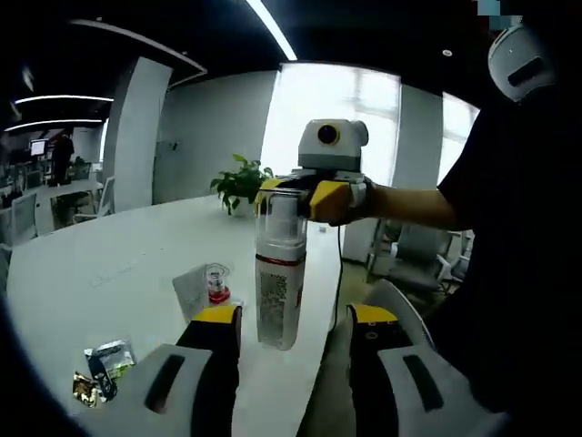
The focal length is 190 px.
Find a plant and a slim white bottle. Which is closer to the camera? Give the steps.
Plant: at (241, 184), depth ≈ 101.8 cm
Slim white bottle: at (282, 231), depth ≈ 10.6 cm
Comparison: 10.6 < 101.8
Closer to the camera: slim white bottle
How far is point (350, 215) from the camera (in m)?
0.248
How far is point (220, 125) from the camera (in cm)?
268.2
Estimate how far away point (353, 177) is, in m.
0.187
